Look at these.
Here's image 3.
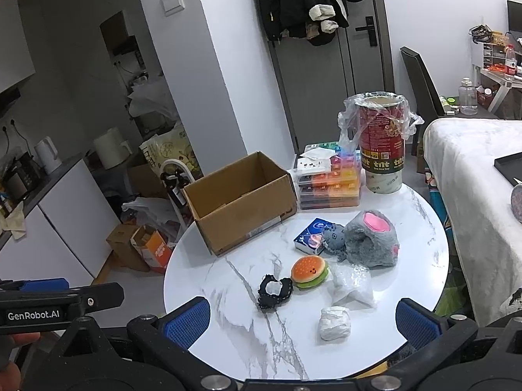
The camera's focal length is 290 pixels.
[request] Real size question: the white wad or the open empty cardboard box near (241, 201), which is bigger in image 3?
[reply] The open empty cardboard box
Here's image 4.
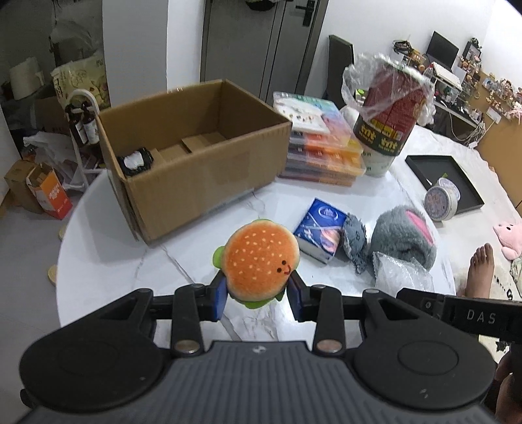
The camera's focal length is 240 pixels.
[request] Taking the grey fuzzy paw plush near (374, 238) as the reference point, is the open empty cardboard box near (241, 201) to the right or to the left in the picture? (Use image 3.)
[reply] Left
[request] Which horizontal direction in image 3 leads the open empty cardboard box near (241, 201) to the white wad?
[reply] Right
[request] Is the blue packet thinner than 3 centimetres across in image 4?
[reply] No
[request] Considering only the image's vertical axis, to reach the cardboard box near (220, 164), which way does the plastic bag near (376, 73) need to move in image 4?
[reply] Down
